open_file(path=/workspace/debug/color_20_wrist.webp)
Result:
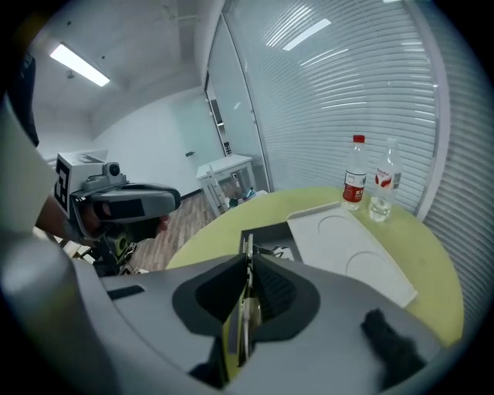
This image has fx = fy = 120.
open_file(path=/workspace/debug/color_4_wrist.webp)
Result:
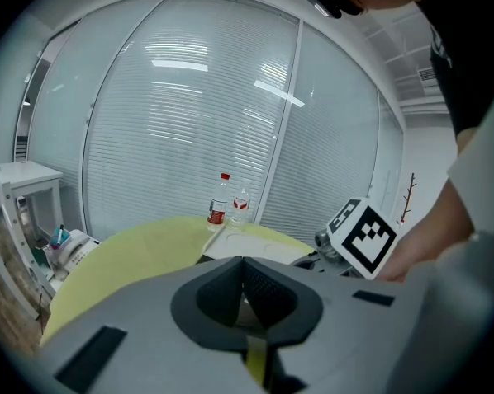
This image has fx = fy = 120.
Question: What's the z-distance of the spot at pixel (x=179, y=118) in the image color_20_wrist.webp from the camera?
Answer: Somewhere near 2.15 m.

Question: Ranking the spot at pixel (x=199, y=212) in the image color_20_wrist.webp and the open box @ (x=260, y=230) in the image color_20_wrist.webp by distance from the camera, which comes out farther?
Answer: The spot at pixel (x=199, y=212) in the image color_20_wrist.webp is deeper.

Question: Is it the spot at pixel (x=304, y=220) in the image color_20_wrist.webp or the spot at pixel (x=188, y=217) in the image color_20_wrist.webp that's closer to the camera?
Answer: That's the spot at pixel (x=304, y=220) in the image color_20_wrist.webp.

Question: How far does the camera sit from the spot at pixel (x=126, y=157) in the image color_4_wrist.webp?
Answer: Roughly 0.48 m from the viewpoint.

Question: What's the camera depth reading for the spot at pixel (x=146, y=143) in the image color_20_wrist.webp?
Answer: Around 2.02 m.

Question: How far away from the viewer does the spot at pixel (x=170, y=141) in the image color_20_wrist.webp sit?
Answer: I'd say 2.26 m.

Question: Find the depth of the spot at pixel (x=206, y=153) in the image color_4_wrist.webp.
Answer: I'd estimate 0.58 m.

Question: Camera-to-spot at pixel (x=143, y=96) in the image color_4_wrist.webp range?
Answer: Roughly 0.42 m.

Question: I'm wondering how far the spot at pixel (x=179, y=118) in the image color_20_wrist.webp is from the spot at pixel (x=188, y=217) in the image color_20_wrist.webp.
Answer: approx 2.24 m

